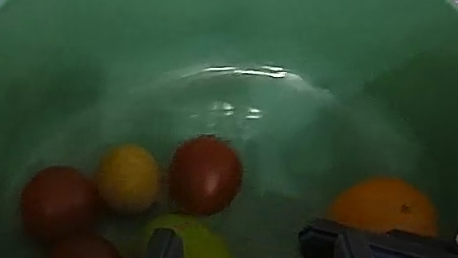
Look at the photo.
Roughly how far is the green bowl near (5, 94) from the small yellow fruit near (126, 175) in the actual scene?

53 millimeters

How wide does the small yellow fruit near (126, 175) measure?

25 millimeters

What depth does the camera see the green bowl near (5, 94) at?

143 millimeters

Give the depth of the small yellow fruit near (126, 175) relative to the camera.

171 millimeters

